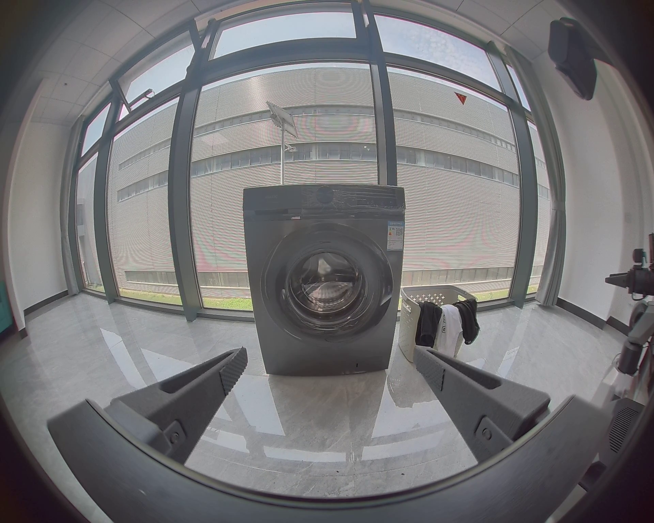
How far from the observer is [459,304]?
71.9 cm

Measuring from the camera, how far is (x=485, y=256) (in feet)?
3.876

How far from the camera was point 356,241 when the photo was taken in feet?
2.068

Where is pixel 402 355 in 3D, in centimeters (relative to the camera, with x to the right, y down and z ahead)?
(43.1, 52.9, 87.6)

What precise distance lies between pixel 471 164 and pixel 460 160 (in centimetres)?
11.2

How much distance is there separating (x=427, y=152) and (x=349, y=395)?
152.9cm

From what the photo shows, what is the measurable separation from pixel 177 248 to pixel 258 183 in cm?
77.0

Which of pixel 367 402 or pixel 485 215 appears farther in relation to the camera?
pixel 485 215

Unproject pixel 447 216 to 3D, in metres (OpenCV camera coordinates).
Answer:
(0.884, -0.327, 1.120)

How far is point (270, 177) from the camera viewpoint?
1111mm

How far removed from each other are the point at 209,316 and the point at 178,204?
906 millimetres

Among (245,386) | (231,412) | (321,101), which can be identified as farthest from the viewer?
(321,101)

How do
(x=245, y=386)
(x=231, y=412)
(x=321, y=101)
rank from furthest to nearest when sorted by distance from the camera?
(x=321, y=101), (x=245, y=386), (x=231, y=412)

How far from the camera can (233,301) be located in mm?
1302

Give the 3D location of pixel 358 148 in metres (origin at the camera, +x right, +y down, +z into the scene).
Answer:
(0.217, -0.758, 1.062)

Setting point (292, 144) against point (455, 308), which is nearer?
point (455, 308)

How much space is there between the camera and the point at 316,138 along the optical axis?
3.443ft

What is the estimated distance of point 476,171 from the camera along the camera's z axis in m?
1.038

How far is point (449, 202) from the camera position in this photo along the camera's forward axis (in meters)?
1.098

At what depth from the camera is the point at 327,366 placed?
738 mm

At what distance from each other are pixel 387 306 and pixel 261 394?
671mm

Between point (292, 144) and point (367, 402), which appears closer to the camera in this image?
point (367, 402)

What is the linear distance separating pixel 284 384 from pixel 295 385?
0.051 metres
